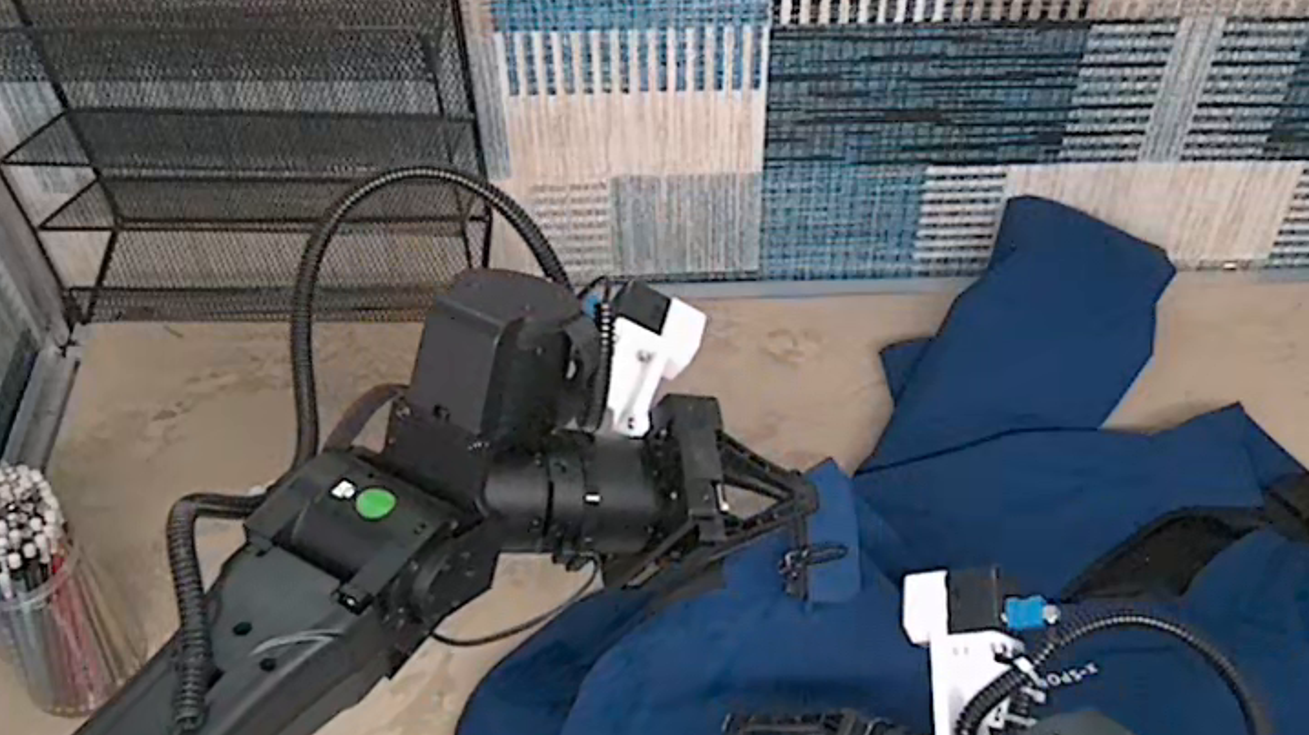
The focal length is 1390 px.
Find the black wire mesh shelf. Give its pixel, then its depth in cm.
(196, 113), 111.9 cm
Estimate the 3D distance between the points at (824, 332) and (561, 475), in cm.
61.4
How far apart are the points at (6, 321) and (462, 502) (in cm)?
80.2
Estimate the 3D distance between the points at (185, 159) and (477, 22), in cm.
28.9
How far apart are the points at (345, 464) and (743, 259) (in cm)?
73.1
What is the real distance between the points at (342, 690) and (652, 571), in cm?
18.5
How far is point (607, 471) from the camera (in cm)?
63.4
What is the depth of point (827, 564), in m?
0.691
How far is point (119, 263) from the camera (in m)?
1.140
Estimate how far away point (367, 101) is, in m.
1.116
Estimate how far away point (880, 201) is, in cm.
119.9
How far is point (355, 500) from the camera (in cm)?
55.0
